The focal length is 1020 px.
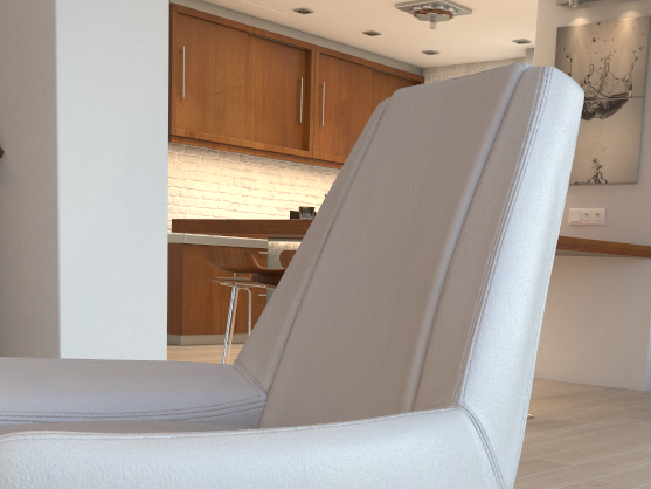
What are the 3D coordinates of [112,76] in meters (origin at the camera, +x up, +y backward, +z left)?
(0.54, -3.64, 0.70)

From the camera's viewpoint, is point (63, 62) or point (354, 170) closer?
point (354, 170)

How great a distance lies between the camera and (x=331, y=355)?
1.65 metres

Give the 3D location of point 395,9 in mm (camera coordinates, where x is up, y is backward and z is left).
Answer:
(1888, -8908, -592)

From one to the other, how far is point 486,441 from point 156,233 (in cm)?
260

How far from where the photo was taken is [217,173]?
9.70 meters

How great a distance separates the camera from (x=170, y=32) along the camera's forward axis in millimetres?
8762

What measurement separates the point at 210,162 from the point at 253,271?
451cm

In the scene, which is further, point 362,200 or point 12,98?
point 12,98

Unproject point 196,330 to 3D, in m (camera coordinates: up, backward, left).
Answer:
(-0.73, -8.71, 1.08)

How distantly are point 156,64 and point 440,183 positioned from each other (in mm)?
2373

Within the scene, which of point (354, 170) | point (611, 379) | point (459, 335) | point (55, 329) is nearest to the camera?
point (459, 335)

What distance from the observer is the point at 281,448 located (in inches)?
39.3

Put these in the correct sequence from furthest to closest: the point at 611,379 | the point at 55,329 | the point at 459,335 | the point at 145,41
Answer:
1. the point at 611,379
2. the point at 145,41
3. the point at 55,329
4. the point at 459,335

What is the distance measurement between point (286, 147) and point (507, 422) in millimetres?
8440

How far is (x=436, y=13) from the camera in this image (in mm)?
8603

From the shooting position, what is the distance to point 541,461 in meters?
3.75

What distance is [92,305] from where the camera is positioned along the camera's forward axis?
11.7 ft

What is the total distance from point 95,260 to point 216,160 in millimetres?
6174

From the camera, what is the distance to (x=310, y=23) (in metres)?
9.59

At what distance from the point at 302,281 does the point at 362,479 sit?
0.75 metres

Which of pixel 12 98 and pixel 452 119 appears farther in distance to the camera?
pixel 12 98

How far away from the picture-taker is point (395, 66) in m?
10.9
